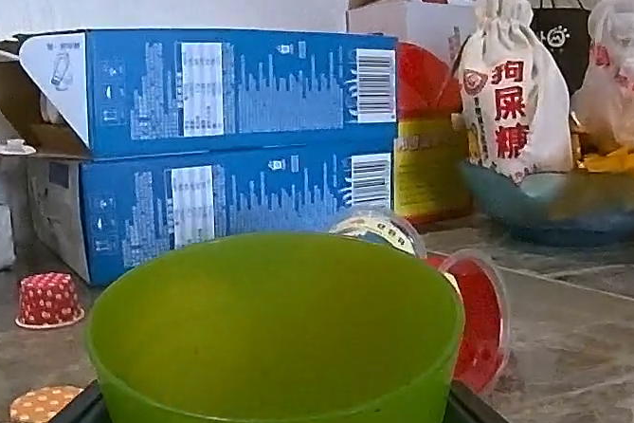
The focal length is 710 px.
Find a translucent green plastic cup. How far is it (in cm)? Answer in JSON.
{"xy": [273, 375], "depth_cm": 16.8}
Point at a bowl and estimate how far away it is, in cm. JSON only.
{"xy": [557, 208], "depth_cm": 60.5}
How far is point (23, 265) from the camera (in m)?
0.648
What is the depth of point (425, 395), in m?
0.111
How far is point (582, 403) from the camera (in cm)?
32.4
